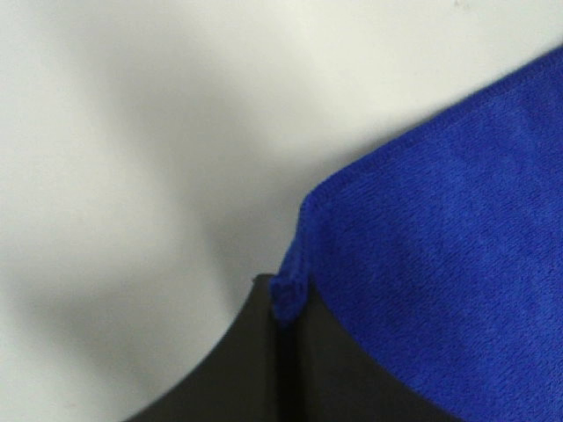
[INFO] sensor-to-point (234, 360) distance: 76 mm
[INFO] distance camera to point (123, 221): 171 mm
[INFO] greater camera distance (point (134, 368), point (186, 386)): Point (134, 368)
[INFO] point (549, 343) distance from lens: 188 mm
